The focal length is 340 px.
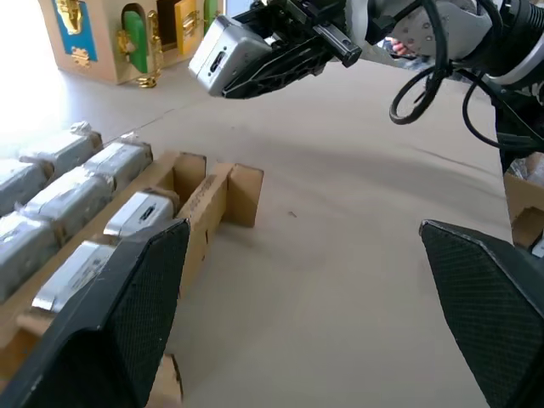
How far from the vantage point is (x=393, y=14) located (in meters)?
0.25

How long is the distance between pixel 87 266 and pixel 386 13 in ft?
0.85

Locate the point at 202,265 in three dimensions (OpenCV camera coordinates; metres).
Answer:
(-0.047, 0.040, 0.226)

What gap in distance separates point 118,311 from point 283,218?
0.709 feet

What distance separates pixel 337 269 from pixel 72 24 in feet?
1.53

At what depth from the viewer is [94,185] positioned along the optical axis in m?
0.20

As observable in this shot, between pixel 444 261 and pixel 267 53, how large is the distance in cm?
19.5

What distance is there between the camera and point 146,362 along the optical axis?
0.07 m

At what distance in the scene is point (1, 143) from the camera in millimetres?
315

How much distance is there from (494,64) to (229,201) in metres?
0.26

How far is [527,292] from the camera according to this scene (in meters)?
0.06

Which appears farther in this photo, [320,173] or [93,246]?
[320,173]

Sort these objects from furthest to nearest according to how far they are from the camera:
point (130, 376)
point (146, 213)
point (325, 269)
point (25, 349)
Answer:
point (325, 269), point (146, 213), point (25, 349), point (130, 376)

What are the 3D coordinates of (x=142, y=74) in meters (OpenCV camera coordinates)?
(-0.183, -0.186, 0.469)

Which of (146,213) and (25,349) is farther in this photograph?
(146,213)

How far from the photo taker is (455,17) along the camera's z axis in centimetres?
25.4

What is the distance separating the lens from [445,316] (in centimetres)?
8.8

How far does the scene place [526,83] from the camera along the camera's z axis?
0.29 meters

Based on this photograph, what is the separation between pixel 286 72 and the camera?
24.2 cm

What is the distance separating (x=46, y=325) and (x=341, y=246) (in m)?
0.19

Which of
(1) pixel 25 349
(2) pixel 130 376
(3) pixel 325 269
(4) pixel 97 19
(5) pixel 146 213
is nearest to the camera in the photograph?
(2) pixel 130 376

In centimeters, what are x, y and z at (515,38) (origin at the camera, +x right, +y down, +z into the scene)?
(19.8, -13.7, 27.1)
